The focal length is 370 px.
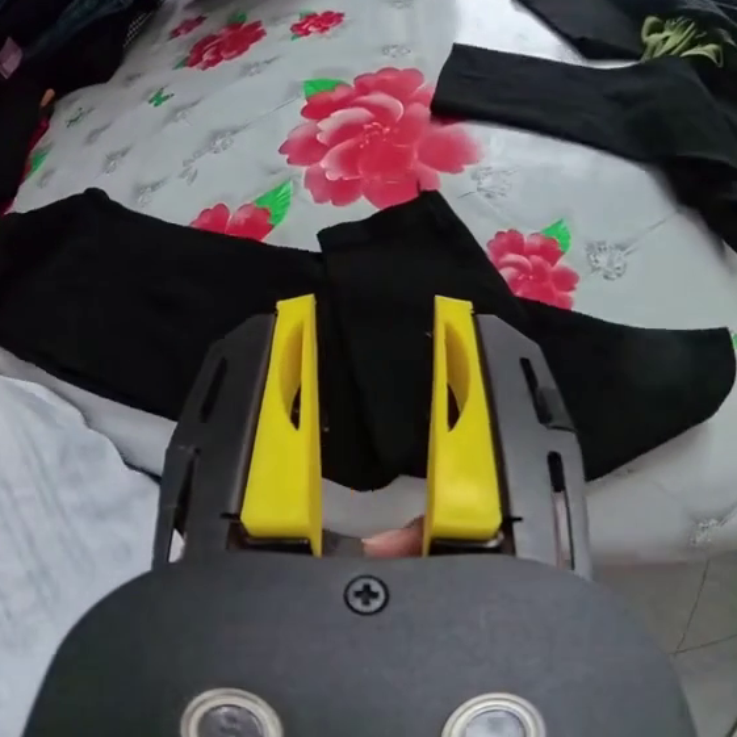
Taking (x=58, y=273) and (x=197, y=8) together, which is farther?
(x=197, y=8)

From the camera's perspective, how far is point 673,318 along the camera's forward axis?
26.6cm

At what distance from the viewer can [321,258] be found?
32.1cm

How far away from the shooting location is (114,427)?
1.077 feet

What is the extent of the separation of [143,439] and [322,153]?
0.35 m

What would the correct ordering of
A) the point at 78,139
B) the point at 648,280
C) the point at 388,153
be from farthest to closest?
the point at 78,139 > the point at 388,153 > the point at 648,280

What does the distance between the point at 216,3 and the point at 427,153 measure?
29.04 inches

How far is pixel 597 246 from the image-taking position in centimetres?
28.9

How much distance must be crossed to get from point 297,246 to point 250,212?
7.9cm

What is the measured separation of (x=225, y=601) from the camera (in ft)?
0.16

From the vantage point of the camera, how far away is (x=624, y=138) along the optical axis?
293mm

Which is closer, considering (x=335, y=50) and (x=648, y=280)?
(x=648, y=280)

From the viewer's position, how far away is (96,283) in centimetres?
35.4

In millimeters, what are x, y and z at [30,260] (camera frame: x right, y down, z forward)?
(-476, -131, 370)

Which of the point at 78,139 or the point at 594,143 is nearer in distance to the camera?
the point at 594,143

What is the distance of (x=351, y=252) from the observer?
315mm

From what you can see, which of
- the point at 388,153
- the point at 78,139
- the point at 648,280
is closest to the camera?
the point at 648,280

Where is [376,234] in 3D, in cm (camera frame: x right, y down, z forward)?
(0.8, -12.0, 31.8)

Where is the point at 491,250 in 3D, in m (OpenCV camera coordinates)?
(0.110, -0.101, 0.304)

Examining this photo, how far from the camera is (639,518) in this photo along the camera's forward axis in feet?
0.80

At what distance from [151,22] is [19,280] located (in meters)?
0.77

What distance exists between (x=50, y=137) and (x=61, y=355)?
0.62 metres

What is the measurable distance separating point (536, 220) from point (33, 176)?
35.54 inches
